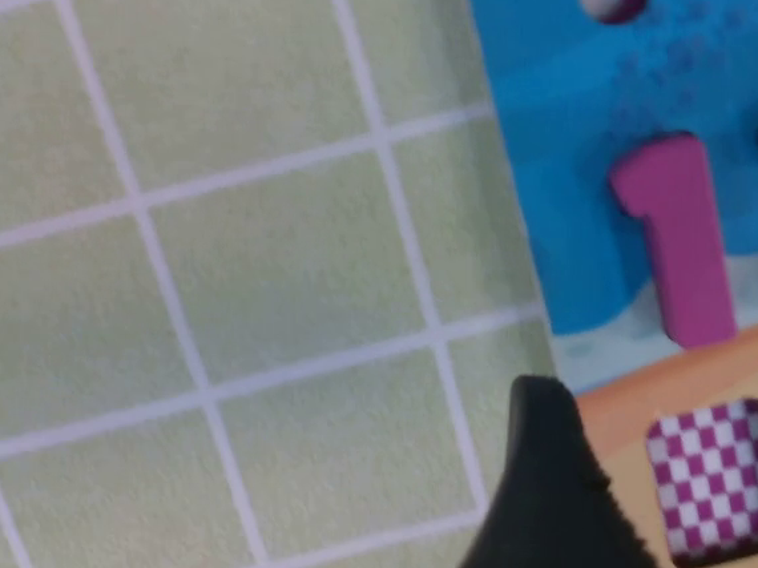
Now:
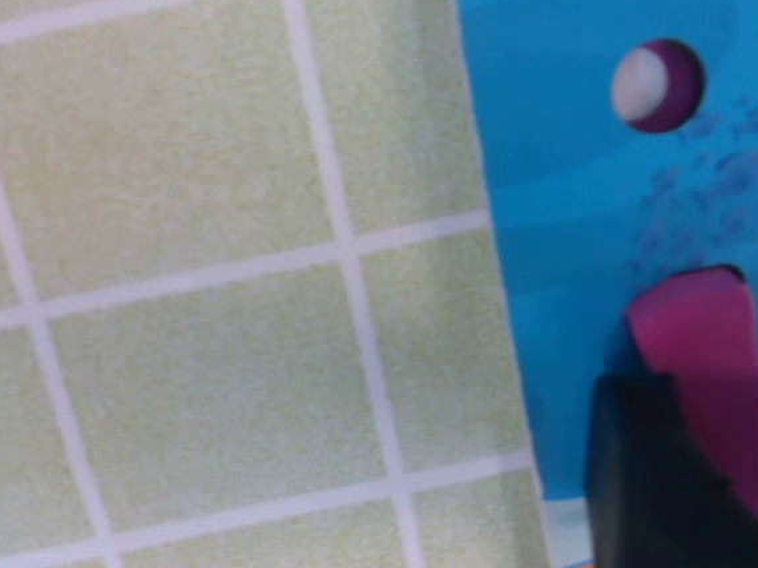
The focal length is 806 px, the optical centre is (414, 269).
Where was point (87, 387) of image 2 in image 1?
[182, 265]
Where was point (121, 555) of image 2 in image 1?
[218, 403]
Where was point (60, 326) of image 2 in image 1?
[160, 214]
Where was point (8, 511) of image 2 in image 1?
[127, 369]
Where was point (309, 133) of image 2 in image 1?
[344, 43]
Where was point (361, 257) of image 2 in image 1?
[392, 144]
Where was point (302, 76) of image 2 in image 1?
out of view
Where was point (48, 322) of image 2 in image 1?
[150, 211]
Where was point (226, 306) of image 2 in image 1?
[287, 192]
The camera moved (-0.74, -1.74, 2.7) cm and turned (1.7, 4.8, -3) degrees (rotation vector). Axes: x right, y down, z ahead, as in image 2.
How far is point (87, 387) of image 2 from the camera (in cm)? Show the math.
In image 1: (182, 265)
Lens distortion: small
Without the rotation = (182, 265) rotated by (-1.7, -4.8, 3) degrees = (107, 275)
Parallax in y = 275 - 387 = -112 px
Pixels from centre = 275 - 269 = 6 px
Depth = (focal length * move down - pixels from centre * move ahead) / parallax = (806 * (-1.74) - 6 * 2.7) / (-112) = (-1402.44 - 16.2) / (-112) = -1418.64 / (-112) = 12.7 cm
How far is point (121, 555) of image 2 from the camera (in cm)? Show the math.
In image 1: (218, 403)
Lens distortion: small
Without the rotation = (218, 403) rotated by (-1.7, -4.8, 3) degrees = (136, 419)
Parallax in y = 419 - 555 = -136 px
Pixels from centre = 419 - 269 = 150 px
Depth = (focal length * move down - pixels from centre * move ahead) / parallax = (806 * (-1.74) - 150 * 2.7) / (-136) = (-1402.44 - 405) / (-136) = -1807.44 / (-136) = 13.3 cm
